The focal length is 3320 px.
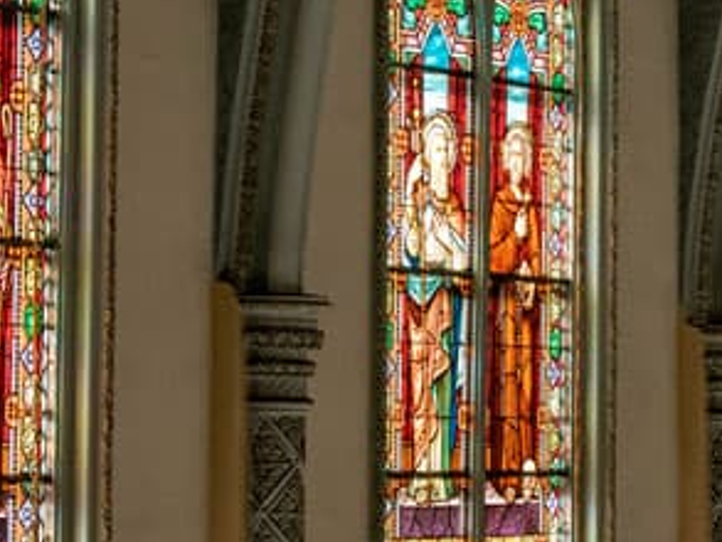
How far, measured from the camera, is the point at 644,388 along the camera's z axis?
702 inches

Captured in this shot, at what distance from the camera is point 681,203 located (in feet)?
59.3

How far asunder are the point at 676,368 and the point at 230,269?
3.89 m

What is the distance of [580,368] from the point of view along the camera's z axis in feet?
57.3

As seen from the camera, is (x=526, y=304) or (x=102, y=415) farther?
(x=526, y=304)

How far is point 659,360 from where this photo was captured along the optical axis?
1796 cm

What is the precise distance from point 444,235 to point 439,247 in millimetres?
81

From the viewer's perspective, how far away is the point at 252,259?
49.3ft

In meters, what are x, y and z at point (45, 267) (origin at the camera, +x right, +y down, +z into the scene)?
(-1.36, -0.02, 14.36)

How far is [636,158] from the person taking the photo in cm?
1775

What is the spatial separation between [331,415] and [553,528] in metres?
2.11

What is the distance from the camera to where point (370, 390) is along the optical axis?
15.9m

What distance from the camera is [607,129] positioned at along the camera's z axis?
17.5m

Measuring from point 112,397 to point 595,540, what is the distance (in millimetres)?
3899

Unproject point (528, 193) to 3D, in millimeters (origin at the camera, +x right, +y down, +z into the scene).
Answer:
(869, -402, 17210)

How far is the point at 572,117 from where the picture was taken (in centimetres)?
1749

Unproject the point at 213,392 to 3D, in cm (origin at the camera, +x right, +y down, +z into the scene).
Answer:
(-67, 55, 1505)

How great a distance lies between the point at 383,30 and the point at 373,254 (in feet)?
3.57

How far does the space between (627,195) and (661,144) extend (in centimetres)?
44
